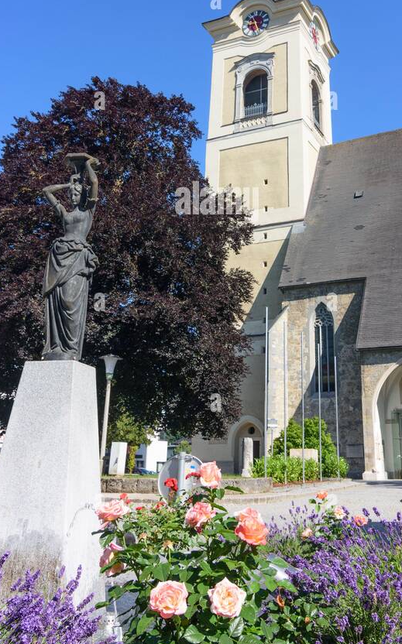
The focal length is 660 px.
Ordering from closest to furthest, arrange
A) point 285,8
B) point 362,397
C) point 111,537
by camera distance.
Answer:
point 111,537, point 362,397, point 285,8

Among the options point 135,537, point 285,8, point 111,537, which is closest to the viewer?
point 111,537

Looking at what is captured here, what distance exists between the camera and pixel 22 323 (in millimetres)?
17781

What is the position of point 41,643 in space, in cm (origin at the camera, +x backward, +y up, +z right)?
(-322, -144, -72)

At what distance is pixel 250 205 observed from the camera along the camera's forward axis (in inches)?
1194

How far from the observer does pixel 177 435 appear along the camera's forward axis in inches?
941

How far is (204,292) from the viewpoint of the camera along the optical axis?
67.2ft

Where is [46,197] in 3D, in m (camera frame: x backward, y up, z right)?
(-6.36, 1.22, -1.51)

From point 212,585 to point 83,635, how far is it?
690 mm

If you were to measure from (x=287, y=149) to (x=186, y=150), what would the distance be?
8219 mm

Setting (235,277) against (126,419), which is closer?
(235,277)

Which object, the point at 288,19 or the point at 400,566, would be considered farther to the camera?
the point at 288,19

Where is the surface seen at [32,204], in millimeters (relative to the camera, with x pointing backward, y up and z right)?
(-19788, 3573, -5099)

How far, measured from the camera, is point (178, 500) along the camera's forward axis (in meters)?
4.91

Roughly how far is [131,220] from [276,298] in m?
11.1

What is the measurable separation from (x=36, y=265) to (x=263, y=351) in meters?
12.2

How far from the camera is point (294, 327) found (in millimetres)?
26388

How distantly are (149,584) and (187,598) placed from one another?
389mm

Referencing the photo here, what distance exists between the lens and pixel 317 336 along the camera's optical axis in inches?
1022

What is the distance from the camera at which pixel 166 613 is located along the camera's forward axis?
9.55 feet

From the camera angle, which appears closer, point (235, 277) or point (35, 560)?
point (35, 560)

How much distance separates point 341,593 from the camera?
164 inches

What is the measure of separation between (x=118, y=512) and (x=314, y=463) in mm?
18848
